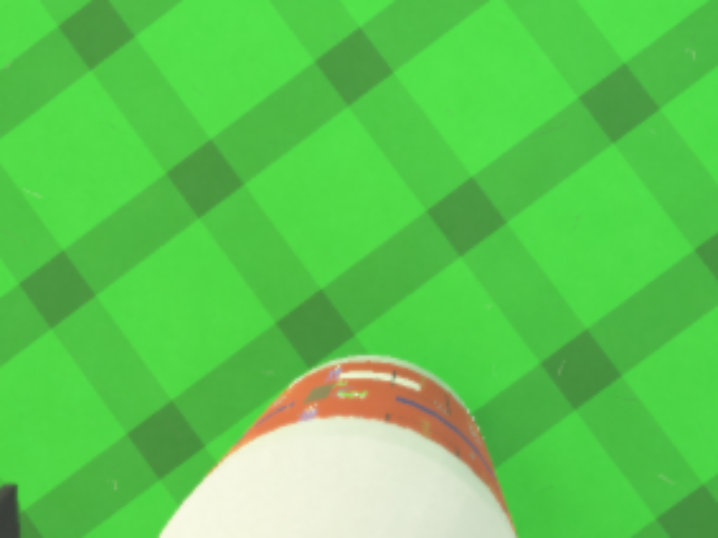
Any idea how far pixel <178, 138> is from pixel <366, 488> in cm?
15.6cm

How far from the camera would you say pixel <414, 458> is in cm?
16.4cm

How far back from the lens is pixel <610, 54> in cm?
27.8cm

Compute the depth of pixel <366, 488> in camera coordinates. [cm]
15.6cm

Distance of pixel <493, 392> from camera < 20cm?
no

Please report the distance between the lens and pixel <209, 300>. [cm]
28.6cm

